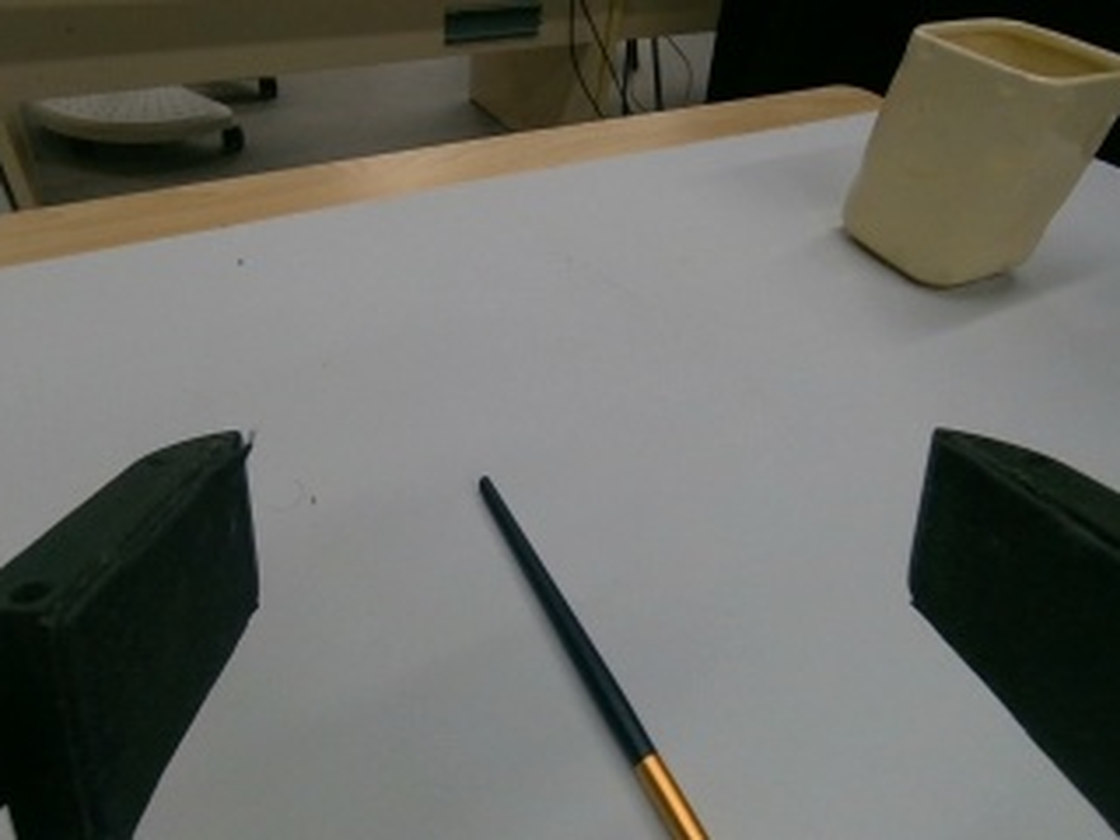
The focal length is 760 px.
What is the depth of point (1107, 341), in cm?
37.4
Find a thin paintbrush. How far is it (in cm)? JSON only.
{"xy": [656, 778], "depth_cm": 19.8}
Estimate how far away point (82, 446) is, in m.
0.276
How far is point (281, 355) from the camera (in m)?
0.321
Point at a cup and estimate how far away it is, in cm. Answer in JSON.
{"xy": [1006, 96], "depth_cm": 33.0}
